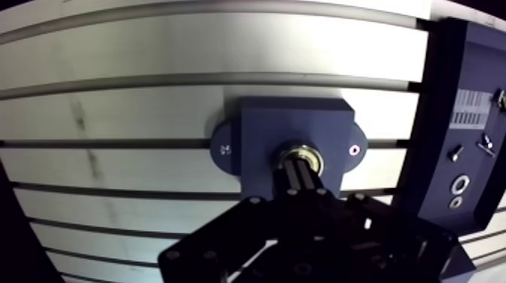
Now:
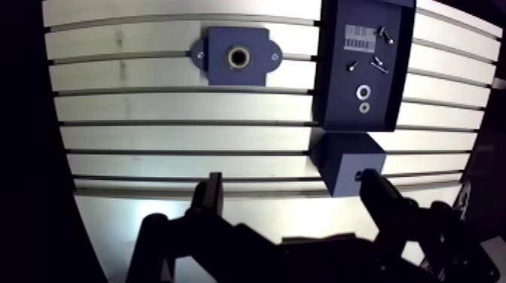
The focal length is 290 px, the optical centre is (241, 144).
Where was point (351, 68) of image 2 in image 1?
[454, 156]
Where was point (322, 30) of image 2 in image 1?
[421, 98]
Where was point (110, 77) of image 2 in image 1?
[76, 172]
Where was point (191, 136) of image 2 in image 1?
hidden
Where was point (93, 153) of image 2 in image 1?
[78, 255]
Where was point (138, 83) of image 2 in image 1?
[121, 184]
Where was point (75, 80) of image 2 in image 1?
[32, 171]
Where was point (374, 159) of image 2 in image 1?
[461, 278]
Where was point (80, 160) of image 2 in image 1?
[62, 260]
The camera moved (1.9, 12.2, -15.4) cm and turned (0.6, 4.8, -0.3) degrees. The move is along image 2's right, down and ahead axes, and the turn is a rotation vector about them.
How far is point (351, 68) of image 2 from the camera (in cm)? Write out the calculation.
Same point in image 1: (454, 156)
Lens distortion: too large to triangulate
Estimated depth: about 37.6 cm
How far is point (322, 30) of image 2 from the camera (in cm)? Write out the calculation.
Same point in image 1: (421, 98)
Lens distortion: too large to triangulate
Estimated depth: about 36.5 cm
